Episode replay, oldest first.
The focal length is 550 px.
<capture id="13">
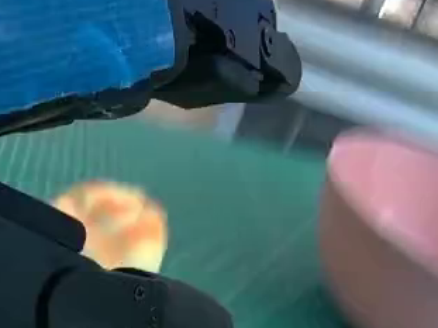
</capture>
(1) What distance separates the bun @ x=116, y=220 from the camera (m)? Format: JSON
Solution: {"answer_m": 0.305}
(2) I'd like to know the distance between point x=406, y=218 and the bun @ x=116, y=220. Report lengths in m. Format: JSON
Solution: {"answer_m": 0.236}
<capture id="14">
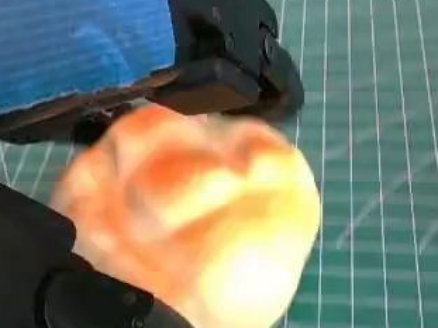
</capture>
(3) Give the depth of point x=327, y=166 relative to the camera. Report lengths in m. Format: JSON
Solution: {"answer_m": 0.202}
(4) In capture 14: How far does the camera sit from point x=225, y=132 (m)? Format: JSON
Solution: {"answer_m": 0.153}
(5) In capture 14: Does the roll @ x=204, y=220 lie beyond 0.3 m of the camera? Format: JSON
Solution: {"answer": false}
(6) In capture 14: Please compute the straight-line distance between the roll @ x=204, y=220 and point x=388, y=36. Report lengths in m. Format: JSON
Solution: {"answer_m": 0.151}
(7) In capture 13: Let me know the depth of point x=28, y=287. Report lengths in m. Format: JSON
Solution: {"answer_m": 0.087}
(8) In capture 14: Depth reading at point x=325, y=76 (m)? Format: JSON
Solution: {"answer_m": 0.235}
